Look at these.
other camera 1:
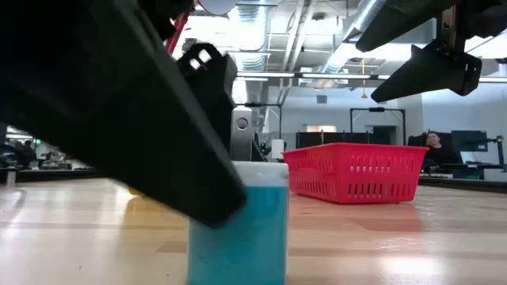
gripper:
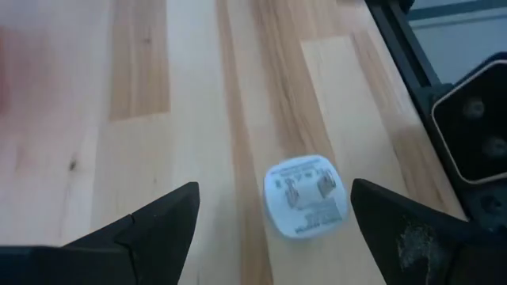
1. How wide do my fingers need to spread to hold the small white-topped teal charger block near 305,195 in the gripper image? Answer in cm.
3.1 cm
